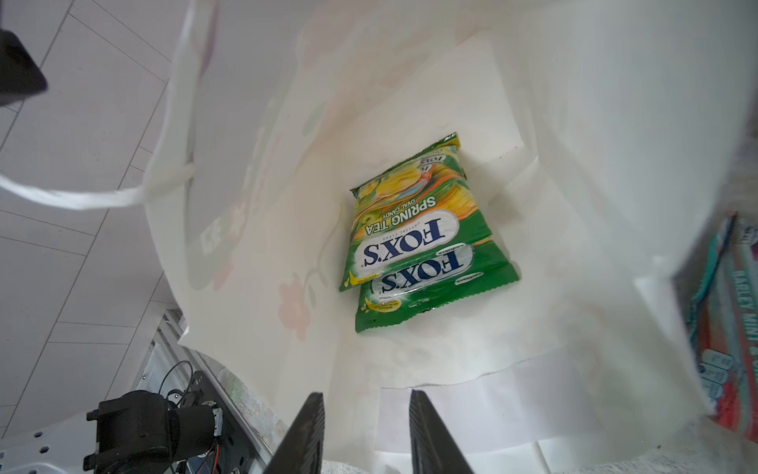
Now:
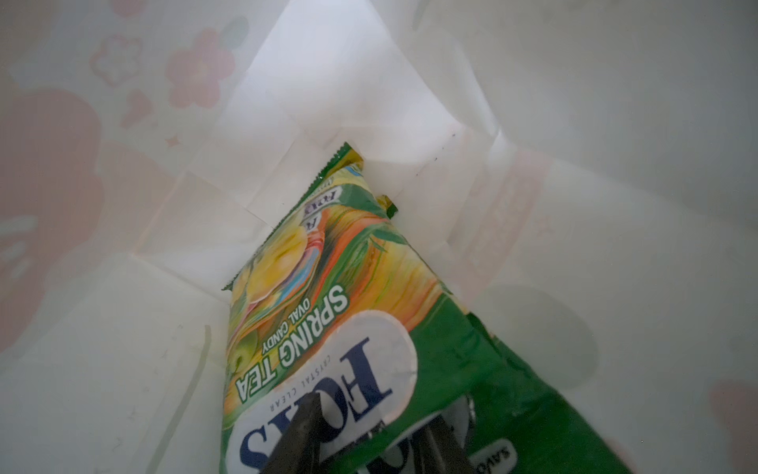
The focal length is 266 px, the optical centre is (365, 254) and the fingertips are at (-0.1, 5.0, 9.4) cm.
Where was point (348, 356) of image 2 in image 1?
[429, 222]
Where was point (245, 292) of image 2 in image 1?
[374, 191]
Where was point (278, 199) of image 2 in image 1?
[401, 148]
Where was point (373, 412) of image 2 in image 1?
[434, 242]
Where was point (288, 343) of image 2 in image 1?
[397, 216]
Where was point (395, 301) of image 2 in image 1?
[457, 208]
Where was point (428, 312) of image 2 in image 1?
[469, 215]
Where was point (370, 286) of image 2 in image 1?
[448, 201]
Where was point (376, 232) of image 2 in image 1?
[458, 181]
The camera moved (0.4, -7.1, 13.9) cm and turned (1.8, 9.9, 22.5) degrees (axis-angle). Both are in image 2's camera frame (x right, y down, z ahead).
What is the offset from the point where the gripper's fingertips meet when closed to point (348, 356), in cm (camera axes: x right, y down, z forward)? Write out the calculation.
In image 1: (429, 222)
Lens distortion: small, but non-square pixels can throw off triangulation
Estimated depth ≈ 9.5 cm
Right of the camera ≈ -0.6 cm
Down from the camera ≈ 3.4 cm
Offset = (right, down, depth) − fingertips = (-0.6, 3.4, 9.5) − (-0.1, 5.0, 9.4) = (-0.5, -1.6, 0.1) cm
If I closed now, would that point be between the fingertips? maybe
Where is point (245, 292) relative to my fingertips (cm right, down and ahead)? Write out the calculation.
In image 1: (374, 191)
Lens distortion: small, but non-square pixels can throw off triangulation
Estimated depth ≈ 16.2 cm
Right of the camera ≈ -7.3 cm
Down from the camera ≈ 2.1 cm
Offset = (right, down, depth) − fingertips = (-7.3, 2.1, 16.2) − (-0.1, 5.0, 9.4) = (-7.2, -2.9, 6.8) cm
If I closed now, would that point be between the fingertips? no
